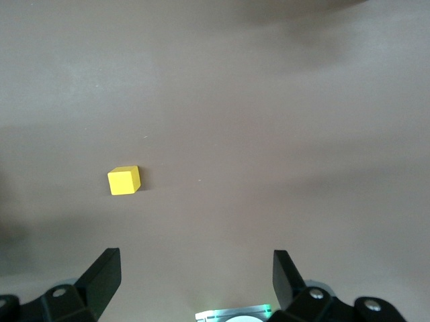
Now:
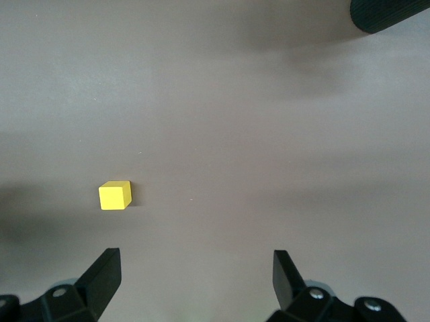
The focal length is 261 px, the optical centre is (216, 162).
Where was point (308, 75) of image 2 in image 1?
[309, 46]
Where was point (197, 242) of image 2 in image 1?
[208, 222]
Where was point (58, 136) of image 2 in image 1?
[64, 125]
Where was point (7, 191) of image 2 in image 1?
[19, 183]
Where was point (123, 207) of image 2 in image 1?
[133, 191]
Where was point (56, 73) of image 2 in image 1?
[56, 62]
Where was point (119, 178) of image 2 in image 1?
[127, 163]
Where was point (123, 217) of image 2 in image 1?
[134, 202]
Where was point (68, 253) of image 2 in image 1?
[82, 241]
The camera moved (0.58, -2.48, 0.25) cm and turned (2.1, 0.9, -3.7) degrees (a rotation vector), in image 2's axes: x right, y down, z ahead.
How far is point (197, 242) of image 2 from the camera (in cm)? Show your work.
Same point in image 1: (208, 222)
Lens distortion: small
Corrected for the turn = (208, 222) rotated by (-2.1, -0.9, 3.7) degrees = (200, 231)
Parallax in y = 231 - 242 = -11 px
Pixels from centre = 231 - 162 = 69 px
Depth = (focal length * move down - pixels from centre * move ahead) / parallax = (261 * (-2.48) - 69 * 0.25) / (-11) = (-647.28 - 17.25) / (-11) = -664.53 / (-11) = 60.4 cm
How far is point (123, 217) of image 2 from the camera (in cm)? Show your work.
Same point in image 1: (134, 202)
Lens distortion: small
Corrected for the turn = (134, 202) rotated by (-2.1, -0.9, 3.7) degrees = (126, 206)
Parallax in y = 206 - 217 = -11 px
Pixels from centre = 206 - 162 = 44 px
Depth = (focal length * move down - pixels from centre * move ahead) / parallax = (261 * (-2.48) - 44 * 0.25) / (-11) = (-647.28 - 11) / (-11) = -658.28 / (-11) = 59.8 cm
